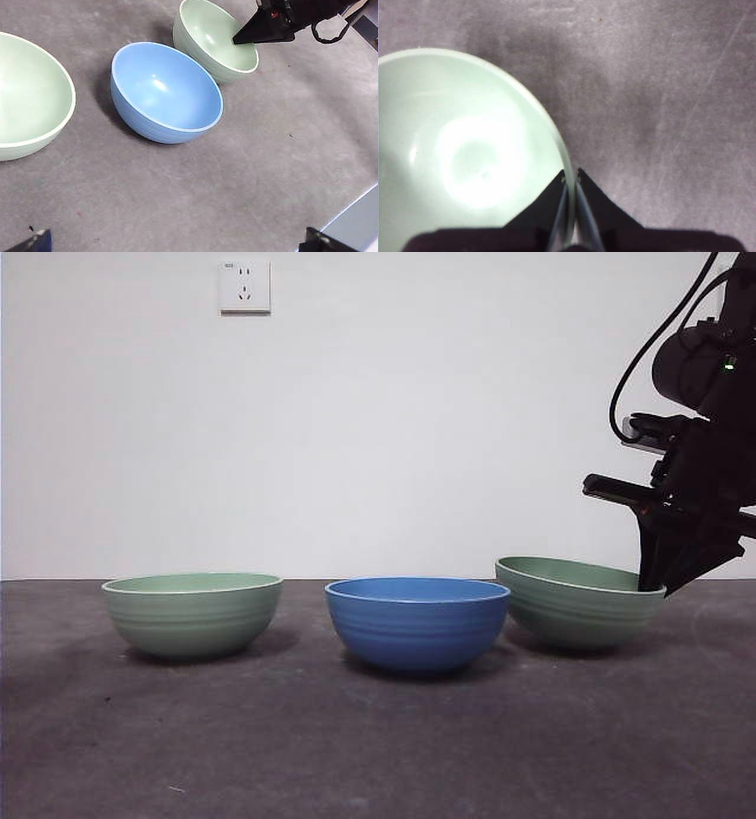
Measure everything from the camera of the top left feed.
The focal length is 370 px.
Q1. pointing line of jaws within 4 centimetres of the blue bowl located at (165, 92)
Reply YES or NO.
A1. YES

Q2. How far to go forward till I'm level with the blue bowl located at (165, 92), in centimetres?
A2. Approx. 37.1 centimetres.

